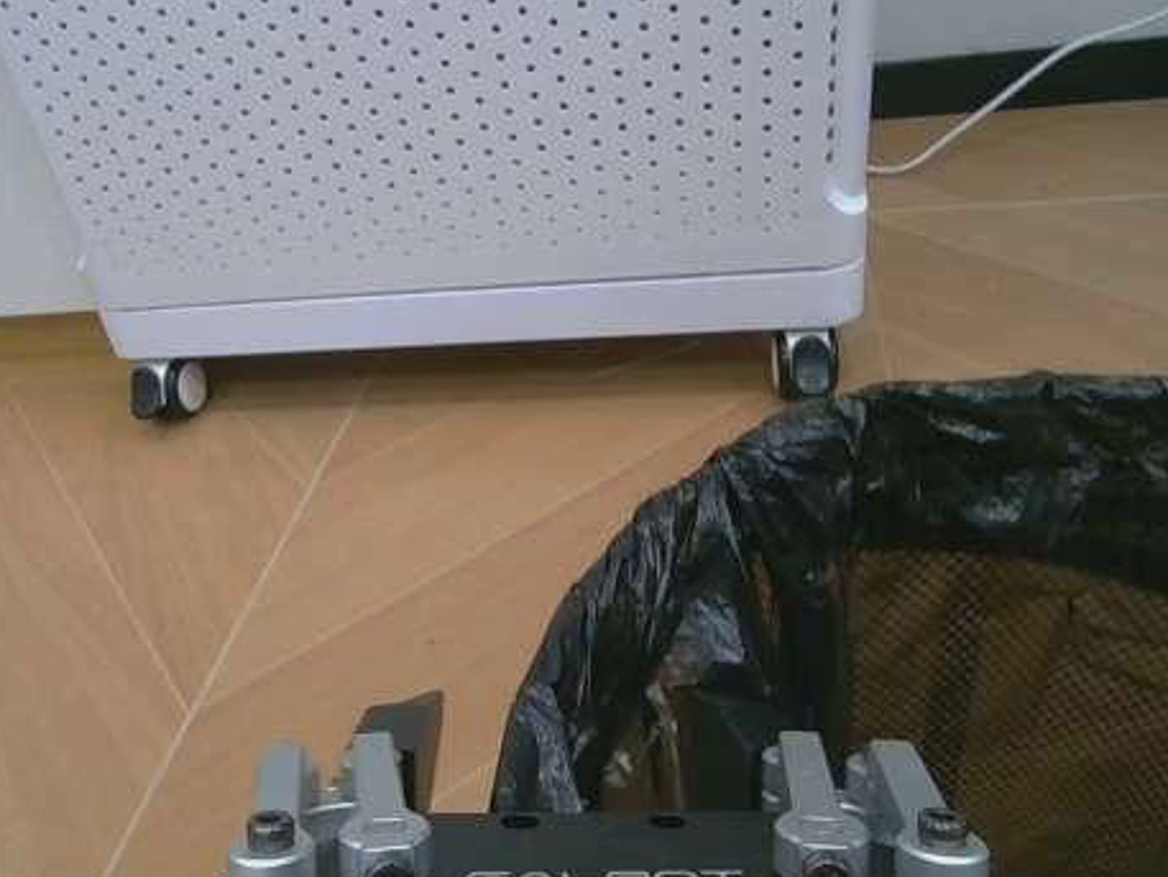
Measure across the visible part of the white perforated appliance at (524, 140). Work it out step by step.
True size ≈ 53.3 cm
Edges: (44, 140), (865, 140)
Apparent size = 865 - 44 = 821 px
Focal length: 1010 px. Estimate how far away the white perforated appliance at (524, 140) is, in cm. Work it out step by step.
Depth = focal length * true size / apparent size = 1010 * 53.3 / 821 = 65.6 cm
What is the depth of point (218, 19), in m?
0.60
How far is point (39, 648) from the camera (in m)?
0.61
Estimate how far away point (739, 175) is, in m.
0.61
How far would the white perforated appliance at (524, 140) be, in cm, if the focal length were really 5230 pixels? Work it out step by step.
Depth = focal length * true size / apparent size = 5230 * 53.3 / 821 = 339.5 cm
